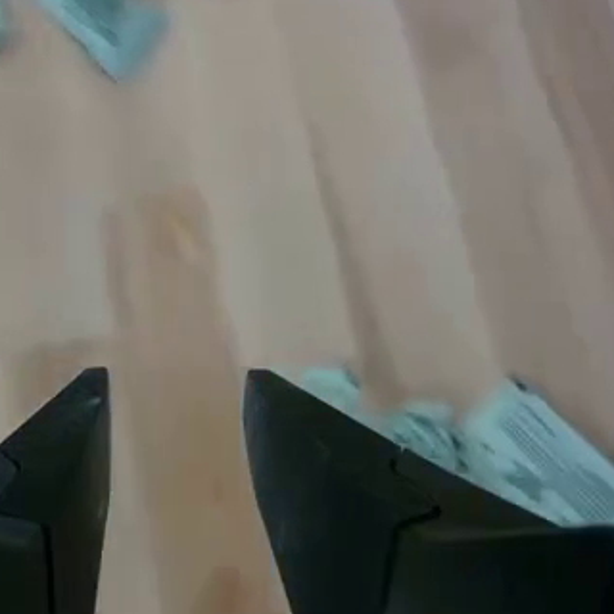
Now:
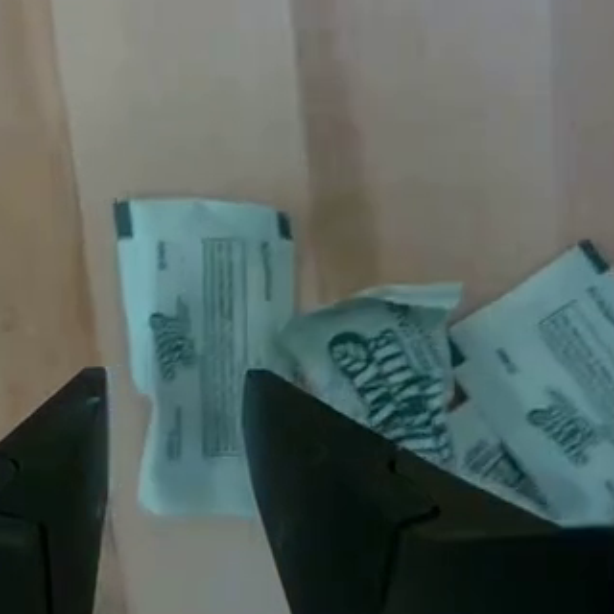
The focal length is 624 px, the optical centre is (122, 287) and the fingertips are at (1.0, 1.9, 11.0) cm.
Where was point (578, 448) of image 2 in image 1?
[537, 495]
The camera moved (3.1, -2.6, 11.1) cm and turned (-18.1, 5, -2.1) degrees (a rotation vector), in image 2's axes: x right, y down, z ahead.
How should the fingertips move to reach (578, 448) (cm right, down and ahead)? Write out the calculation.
Match in image 1: (537, 495)
Lens distortion: small
Corrected for the turn = (537, 495) rotated by (18.1, -5, 2.1) degrees = (440, 298)
Shift in y = 298 - 448 = -150 px
Pixels from centre = 298 - 287 = 11 px
Depth = (focal length · move down - pixels from centre · move ahead) / shift = (624 · (-2.6) - 11 · 11.1) / (-150) = (-1622.4 - 122.1) / (-150) = -1744.5 / (-150) = 11.6 cm
Right of the camera = (x - centre x) · depth / focal length = (578 - 122) · 11.6 / 624 = 8.5 cm
Down from the camera = (y - centre y) · depth / focal length = (448 - 287) · 11.6 / 624 = 3.0 cm
Offset = (right, down, depth) - fingertips = (8.5, 3.0, 11.6) - (1.0, 1.9, 11.0) = (7.5, 1.1, 0.6) cm
Between the fingers? no
